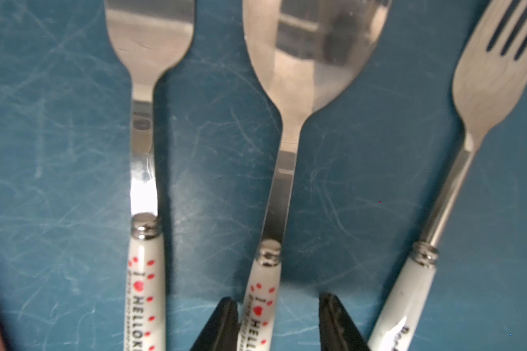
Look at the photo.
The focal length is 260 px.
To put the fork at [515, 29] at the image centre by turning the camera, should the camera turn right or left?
right
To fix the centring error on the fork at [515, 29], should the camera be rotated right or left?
right
